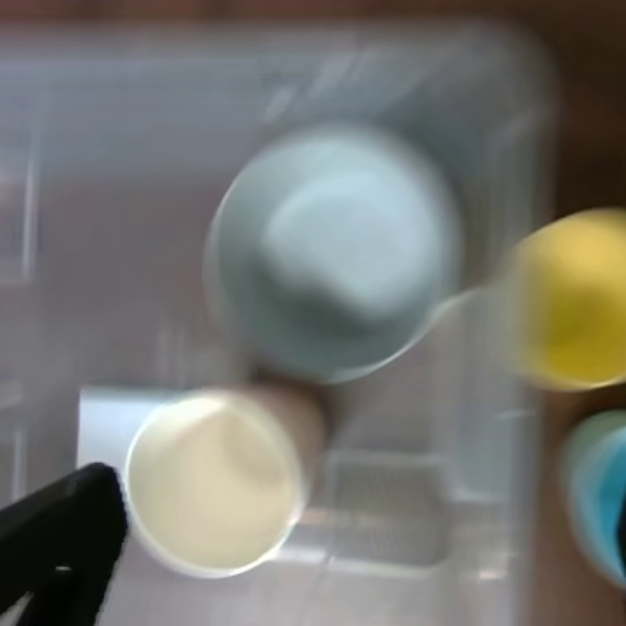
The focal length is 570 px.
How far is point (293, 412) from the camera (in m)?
0.306
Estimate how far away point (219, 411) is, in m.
0.265
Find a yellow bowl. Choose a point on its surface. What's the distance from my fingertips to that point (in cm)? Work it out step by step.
Where the fingertips would meet: at (362, 518), depth ≈ 9.5 cm
Yellow bowl: at (602, 272), depth ≈ 27.0 cm
Forward = object depth - fingertip depth = 27.0 - 9.5 = 17.5 cm
Right of the fingertips ≈ 11.5 cm
Down from the fingertips ≈ -5.3 cm
Distance = sqrt(forward^2 + right^2 + down^2) = sqrt(17.5^2 + 11.5^2 + (-5.3)^2) = 21.6 cm
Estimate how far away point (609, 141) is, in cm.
32.9
